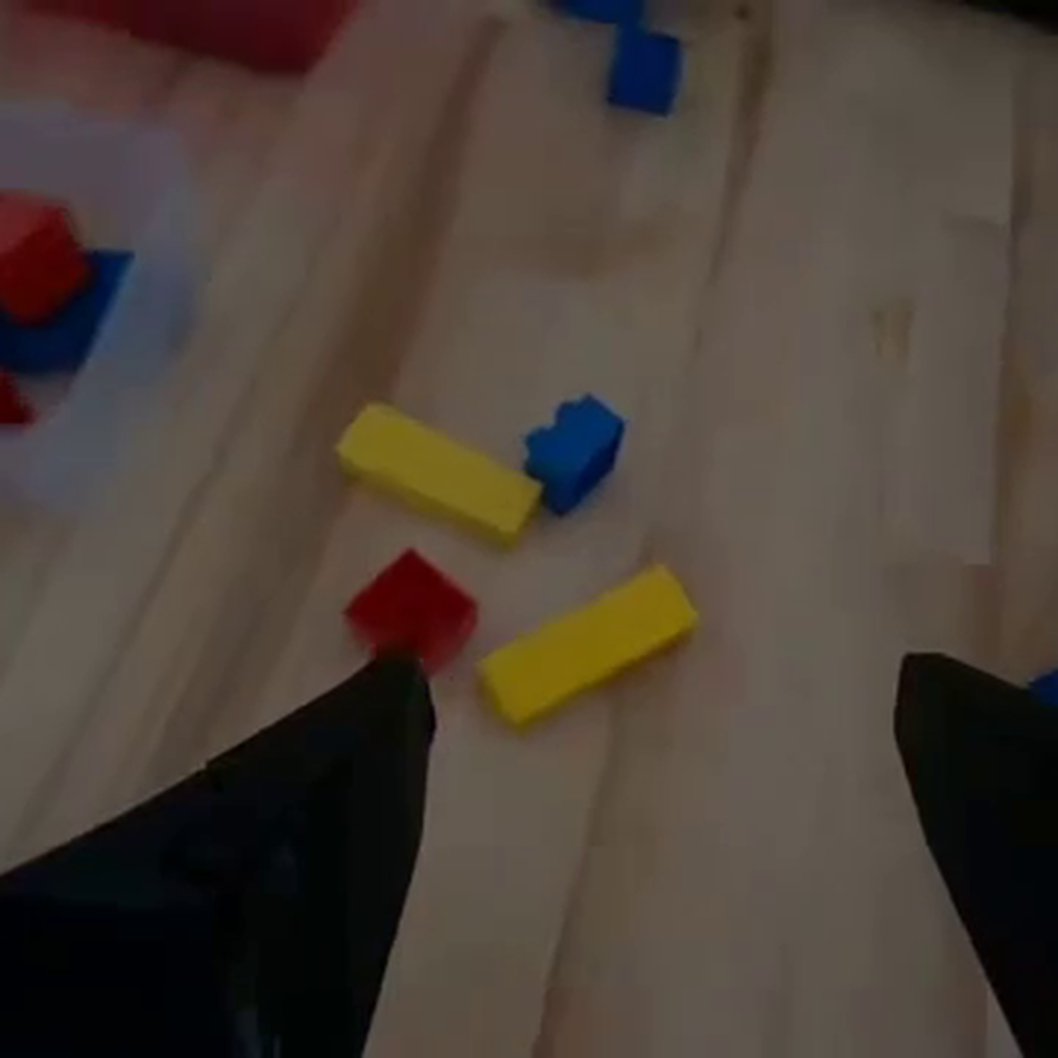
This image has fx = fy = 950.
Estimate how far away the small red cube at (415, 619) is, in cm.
31.7
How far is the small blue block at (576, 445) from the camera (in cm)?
34.1
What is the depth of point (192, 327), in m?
0.372
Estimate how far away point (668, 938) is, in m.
0.297
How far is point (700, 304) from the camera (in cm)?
41.1
